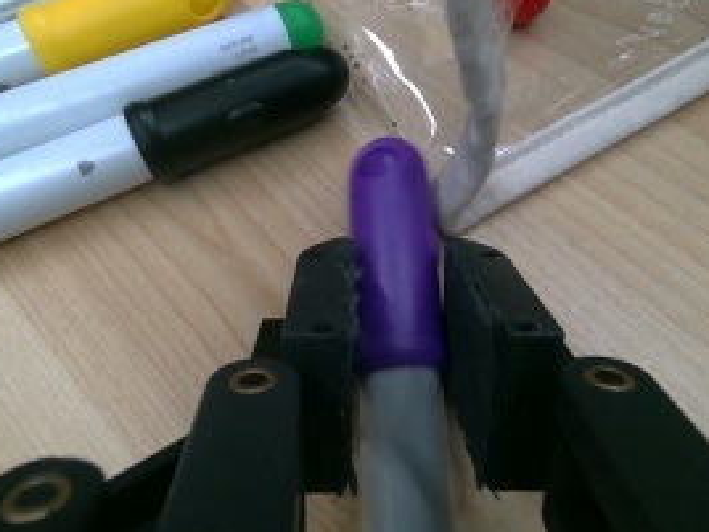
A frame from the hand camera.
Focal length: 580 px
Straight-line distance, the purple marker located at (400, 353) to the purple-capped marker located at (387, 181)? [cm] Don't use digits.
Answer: Three centimetres.
